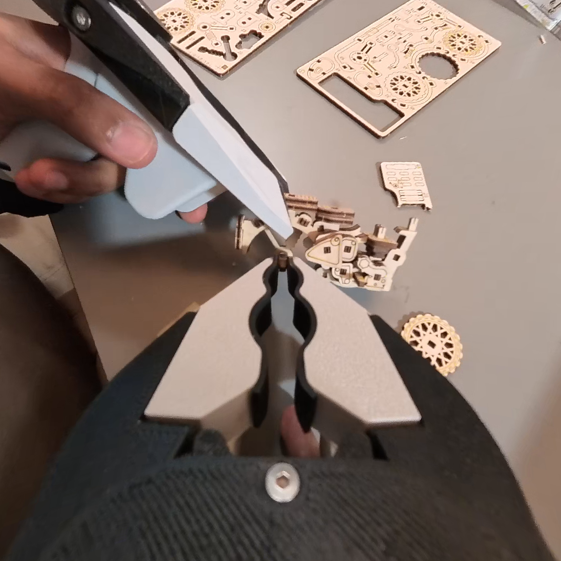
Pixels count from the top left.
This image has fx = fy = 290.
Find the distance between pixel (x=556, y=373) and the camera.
0.155 metres

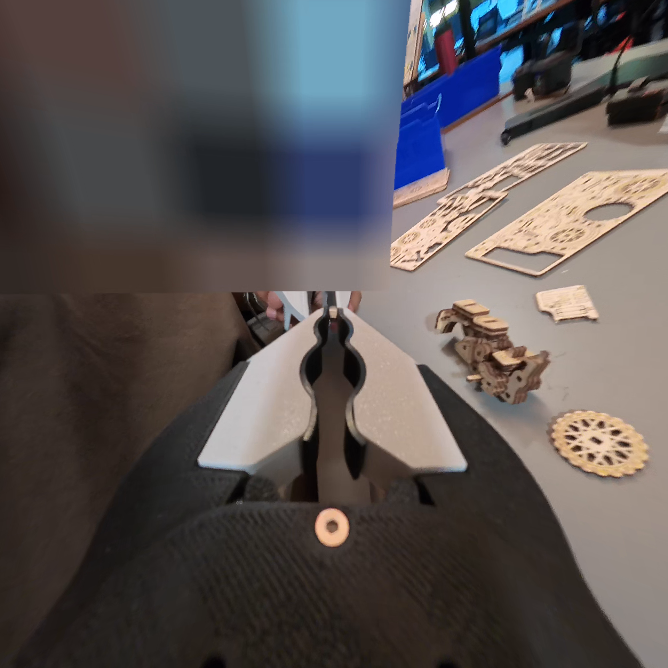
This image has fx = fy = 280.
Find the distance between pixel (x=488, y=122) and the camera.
0.660 metres

